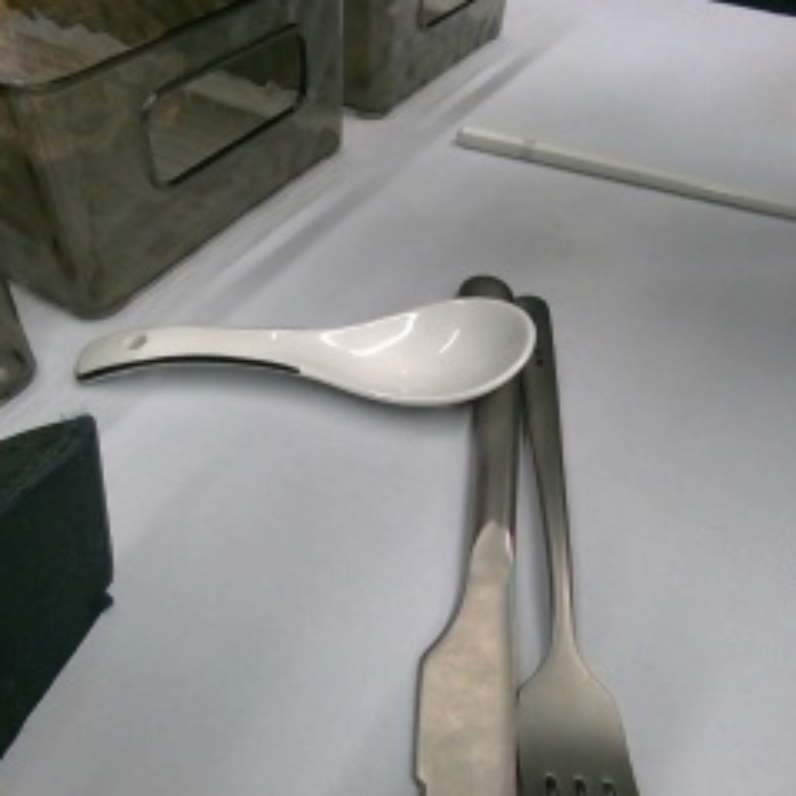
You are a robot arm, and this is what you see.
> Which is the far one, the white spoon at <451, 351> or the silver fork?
The white spoon.
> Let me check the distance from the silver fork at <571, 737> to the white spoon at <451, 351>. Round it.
5 inches.
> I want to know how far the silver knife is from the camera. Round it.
6 inches.
